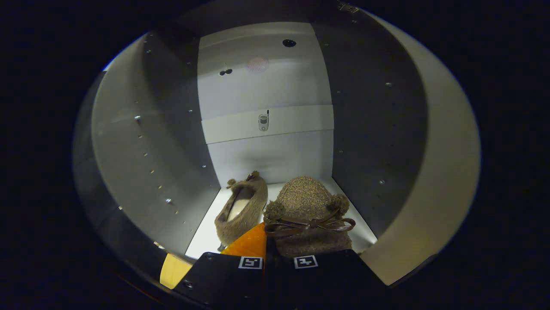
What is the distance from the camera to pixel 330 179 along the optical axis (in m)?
0.372

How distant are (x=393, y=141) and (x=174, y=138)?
35.5cm

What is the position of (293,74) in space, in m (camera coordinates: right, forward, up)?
(0.034, 0.264, 0.226)

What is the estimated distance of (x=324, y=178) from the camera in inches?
15.03

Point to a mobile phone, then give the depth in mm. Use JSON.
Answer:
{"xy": [263, 121], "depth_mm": 311}

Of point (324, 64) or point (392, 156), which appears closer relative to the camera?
point (392, 156)

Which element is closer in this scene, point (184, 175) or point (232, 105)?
point (184, 175)

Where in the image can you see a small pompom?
(275,211)

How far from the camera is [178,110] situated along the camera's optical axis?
219 millimetres

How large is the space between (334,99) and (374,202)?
26.1 cm

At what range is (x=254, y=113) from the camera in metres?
0.302

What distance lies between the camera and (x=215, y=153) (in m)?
0.339

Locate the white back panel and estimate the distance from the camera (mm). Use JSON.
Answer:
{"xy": [266, 82], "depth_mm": 271}

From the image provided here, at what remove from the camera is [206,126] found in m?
0.308

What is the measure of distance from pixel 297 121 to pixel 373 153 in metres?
0.190

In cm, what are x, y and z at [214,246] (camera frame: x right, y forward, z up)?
(-11.5, 19.0, -17.7)

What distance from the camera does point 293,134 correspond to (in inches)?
12.90

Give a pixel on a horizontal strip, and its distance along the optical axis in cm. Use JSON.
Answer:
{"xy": [300, 123], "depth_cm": 31.6}

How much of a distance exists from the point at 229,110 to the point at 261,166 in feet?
0.593

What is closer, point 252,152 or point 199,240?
point 199,240

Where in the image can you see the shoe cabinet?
(142, 142)

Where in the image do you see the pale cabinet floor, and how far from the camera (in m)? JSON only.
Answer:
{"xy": [204, 237], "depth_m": 0.210}

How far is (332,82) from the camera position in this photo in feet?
0.843
